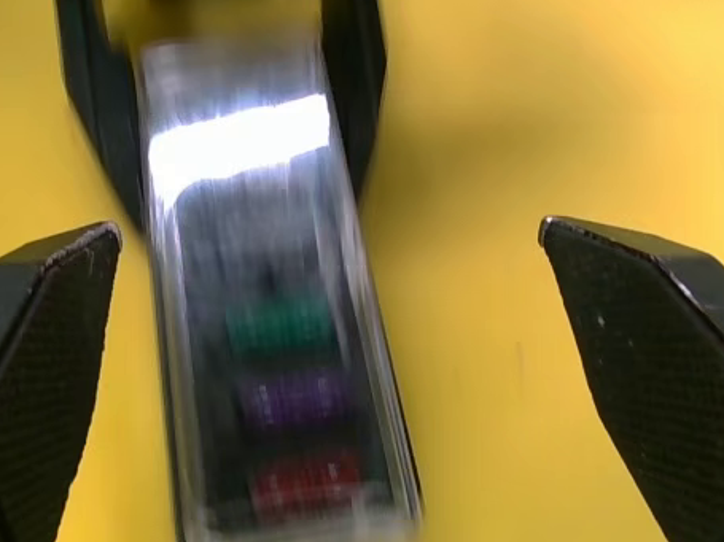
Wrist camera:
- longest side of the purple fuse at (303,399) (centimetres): 2
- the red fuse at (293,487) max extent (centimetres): 2
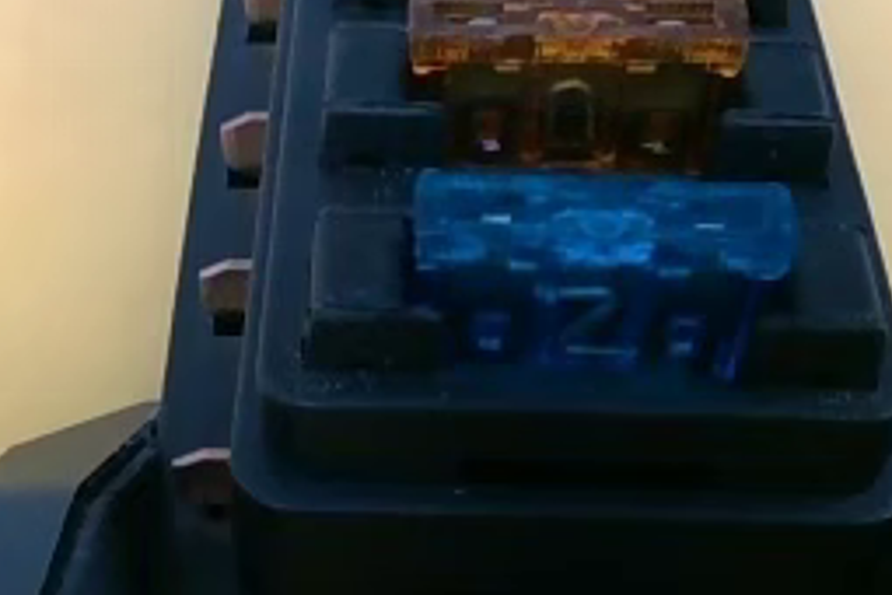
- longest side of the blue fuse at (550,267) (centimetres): 2
